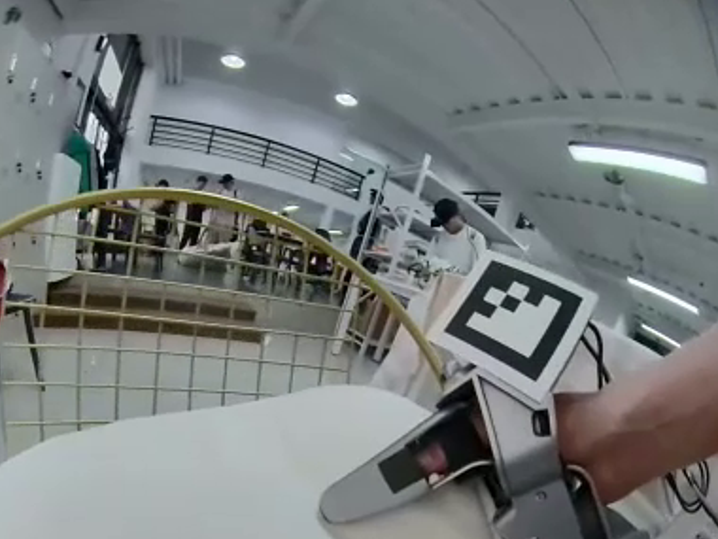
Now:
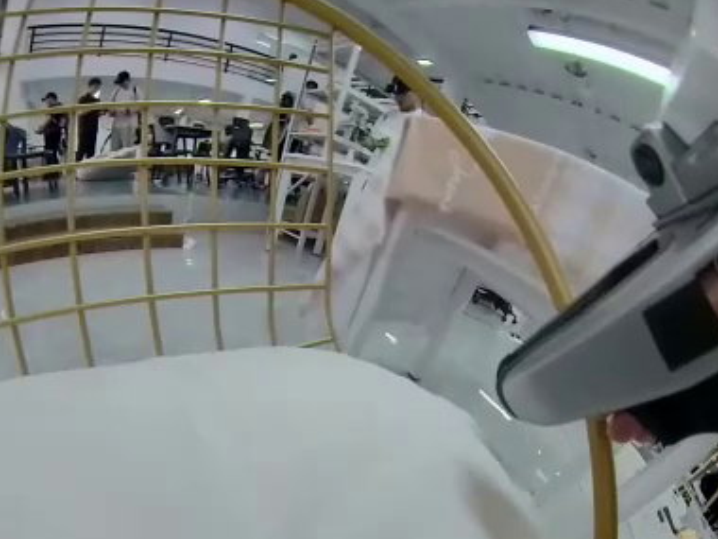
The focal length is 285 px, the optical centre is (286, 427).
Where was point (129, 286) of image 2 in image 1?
[210, 375]
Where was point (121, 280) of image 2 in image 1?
[205, 367]
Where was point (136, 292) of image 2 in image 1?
[215, 382]
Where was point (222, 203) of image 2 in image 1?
[298, 304]
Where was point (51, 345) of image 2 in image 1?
[143, 406]
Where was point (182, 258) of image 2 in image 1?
[258, 350]
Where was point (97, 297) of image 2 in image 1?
[185, 375]
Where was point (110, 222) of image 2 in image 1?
[202, 311]
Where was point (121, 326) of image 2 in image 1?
[202, 404]
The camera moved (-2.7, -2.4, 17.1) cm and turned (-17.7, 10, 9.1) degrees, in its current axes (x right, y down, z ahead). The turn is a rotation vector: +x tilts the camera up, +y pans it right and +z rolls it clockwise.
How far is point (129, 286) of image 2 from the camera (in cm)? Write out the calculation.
Match in image 1: (210, 375)
Lens distortion: too large to triangulate
Depth by eye ≈ 122.2 cm
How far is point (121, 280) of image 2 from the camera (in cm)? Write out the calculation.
Match in image 1: (205, 367)
Lens distortion: too large to triangulate
Depth by eye ≈ 124.9 cm
